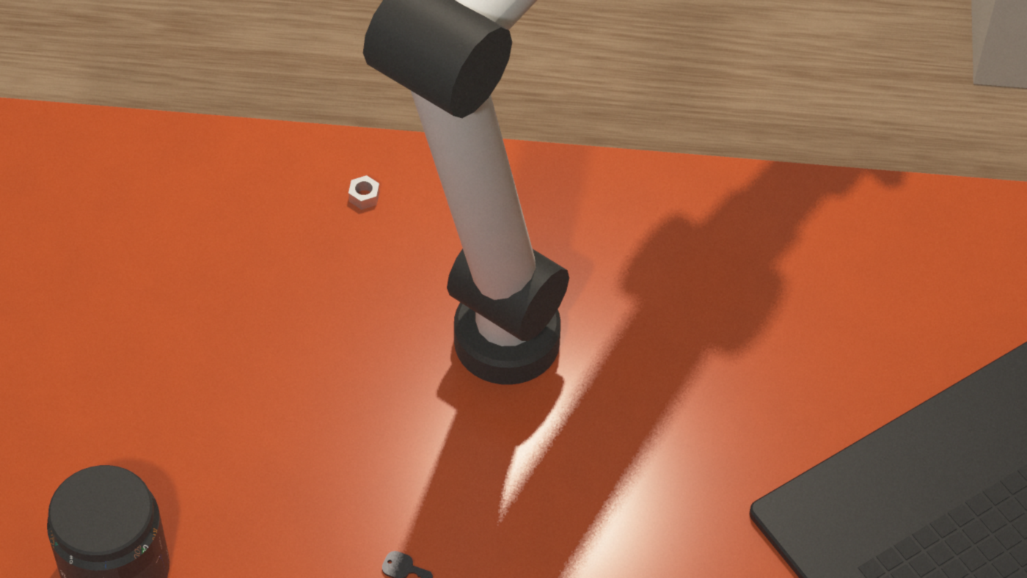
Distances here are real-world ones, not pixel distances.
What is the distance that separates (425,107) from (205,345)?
0.478 metres

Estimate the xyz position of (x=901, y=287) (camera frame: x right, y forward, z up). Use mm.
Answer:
(348, 2128, 2)

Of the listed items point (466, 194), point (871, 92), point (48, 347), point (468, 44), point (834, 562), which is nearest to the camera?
point (468, 44)

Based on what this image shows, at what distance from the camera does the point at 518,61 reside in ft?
10.653

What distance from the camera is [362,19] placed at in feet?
10.785

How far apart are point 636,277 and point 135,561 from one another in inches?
21.04

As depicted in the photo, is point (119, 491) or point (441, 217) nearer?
point (119, 491)

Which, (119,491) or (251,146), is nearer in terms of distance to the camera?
(119,491)

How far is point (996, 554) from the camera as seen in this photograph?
1.957 metres

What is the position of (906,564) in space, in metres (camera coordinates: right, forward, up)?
(0.323, 1.952, -0.227)

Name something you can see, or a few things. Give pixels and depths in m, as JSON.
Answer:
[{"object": "key", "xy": [402, 566], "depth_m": 1.954}]

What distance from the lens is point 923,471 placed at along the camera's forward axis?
2003mm

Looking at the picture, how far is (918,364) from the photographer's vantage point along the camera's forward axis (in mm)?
2080

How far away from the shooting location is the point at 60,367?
6.779ft

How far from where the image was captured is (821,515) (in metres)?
1.978

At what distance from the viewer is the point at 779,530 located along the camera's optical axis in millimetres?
1969

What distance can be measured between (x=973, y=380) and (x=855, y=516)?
17.7 cm

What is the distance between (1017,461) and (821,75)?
130.5cm
